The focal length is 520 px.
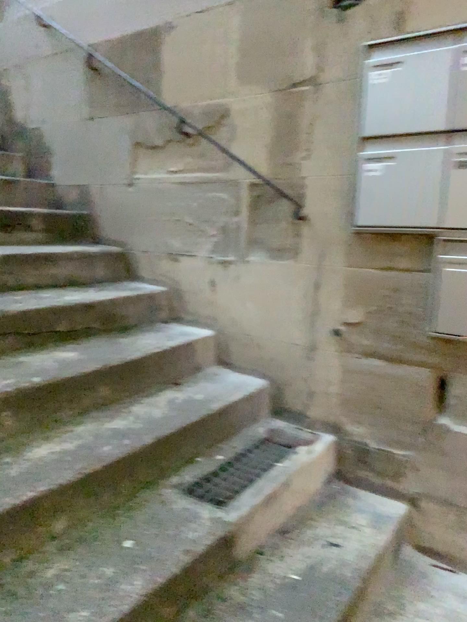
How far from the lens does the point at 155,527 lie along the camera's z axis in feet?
4.49

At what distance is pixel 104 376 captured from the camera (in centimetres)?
186

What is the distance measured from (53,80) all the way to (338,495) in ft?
8.56

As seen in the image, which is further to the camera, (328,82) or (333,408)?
(333,408)

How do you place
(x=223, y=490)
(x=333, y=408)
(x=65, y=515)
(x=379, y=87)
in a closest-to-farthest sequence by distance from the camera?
(x=65, y=515), (x=223, y=490), (x=379, y=87), (x=333, y=408)

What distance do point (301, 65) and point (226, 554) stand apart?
5.47 feet

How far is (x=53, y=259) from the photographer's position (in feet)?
7.66

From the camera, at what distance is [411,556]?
1.78 m

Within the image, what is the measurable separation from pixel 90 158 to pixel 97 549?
6.72ft

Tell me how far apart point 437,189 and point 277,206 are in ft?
2.05

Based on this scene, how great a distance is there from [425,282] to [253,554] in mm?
1010

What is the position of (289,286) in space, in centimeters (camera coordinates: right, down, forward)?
(22, -7, 205)

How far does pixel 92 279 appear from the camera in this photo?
240cm

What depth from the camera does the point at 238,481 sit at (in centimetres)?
162

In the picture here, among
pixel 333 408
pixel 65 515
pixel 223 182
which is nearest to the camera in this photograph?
pixel 65 515

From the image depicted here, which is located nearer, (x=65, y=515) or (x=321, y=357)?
(x=65, y=515)

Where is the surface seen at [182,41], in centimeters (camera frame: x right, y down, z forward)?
(-22, -117, 230)

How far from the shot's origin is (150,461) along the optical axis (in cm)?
167

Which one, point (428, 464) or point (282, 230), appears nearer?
point (428, 464)

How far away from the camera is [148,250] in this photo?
2.50 meters

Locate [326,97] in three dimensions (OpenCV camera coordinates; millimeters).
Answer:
(338, -750, 1880)

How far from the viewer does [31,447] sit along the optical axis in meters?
1.43

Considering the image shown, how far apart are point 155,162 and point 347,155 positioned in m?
0.96
